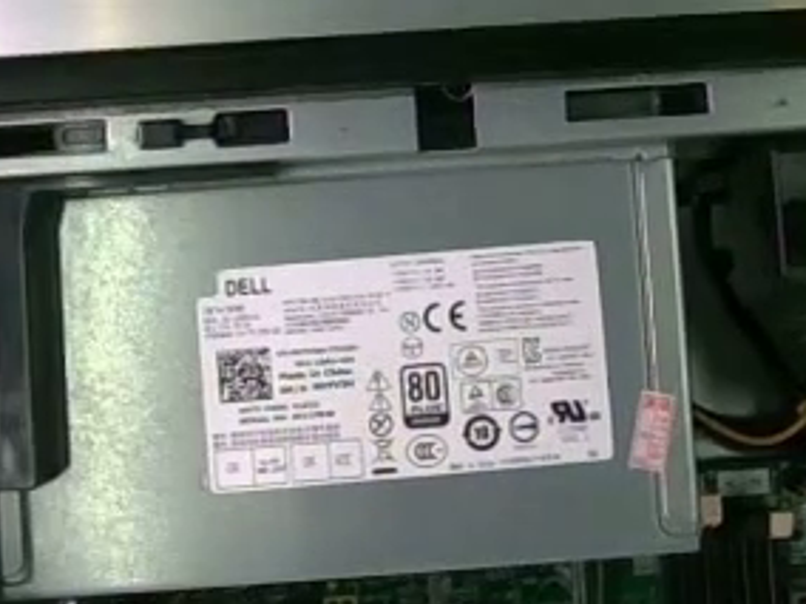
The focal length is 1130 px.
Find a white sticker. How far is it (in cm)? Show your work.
Pixel: (427, 361)
Edge pixels: (204, 381), (603, 352)
Size in the image = sqrt((603 - 204)**2 + (381 - 352)**2) = 400 px
True size ~ 7.7 cm
Depth = focal length * true size / size in the image = 1130 * 7.7 / 400 = 21.8 cm
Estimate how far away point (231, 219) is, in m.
0.21
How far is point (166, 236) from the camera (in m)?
0.21
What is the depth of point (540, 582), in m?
0.35
